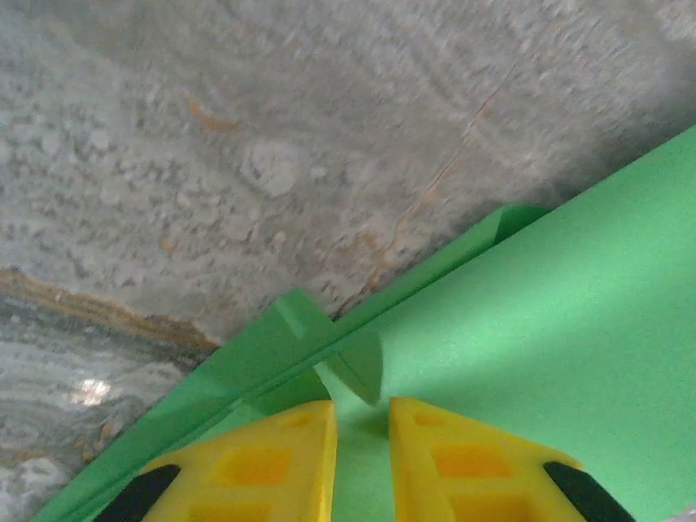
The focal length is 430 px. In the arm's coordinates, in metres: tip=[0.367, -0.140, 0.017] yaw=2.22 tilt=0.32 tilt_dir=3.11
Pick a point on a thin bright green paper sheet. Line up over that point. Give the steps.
Thin bright green paper sheet: pixel (557, 337)
Where the gripper would land: (359, 422)
Offset right in the image ≈ 0.045 m
Offset up in the image ≈ 0.017 m
Image right, in the arm's axes = (cos(yaw), sin(yaw)) = (cos(2.22), sin(2.22)) = (-0.605, 0.797)
Image up, in the arm's axes = (-sin(yaw), cos(yaw)) = (-0.797, -0.605)
Move = offset right · image right + offset up · image up = 0.045 · (-0.605, 0.797) + 0.017 · (-0.797, -0.605) = (-0.041, 0.026) m
Goal = tip + move = (0.367, -0.140) + (-0.041, 0.026) = (0.326, -0.114) m
Distance to move = √((-0.041)² + 0.026²) = 0.049 m
Lined up already (within 0.02 m)? 0.049 ≥ 0.02, so no
